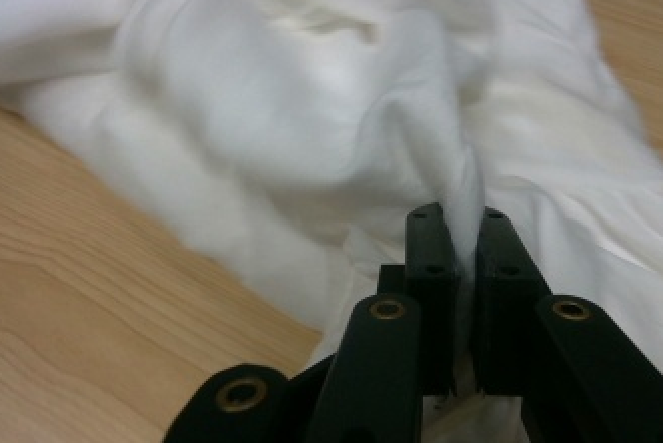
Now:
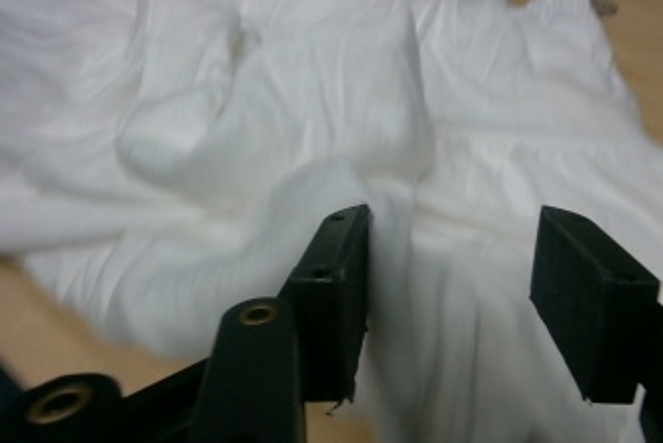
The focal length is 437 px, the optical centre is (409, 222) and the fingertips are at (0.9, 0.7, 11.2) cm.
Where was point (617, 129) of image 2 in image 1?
[626, 155]
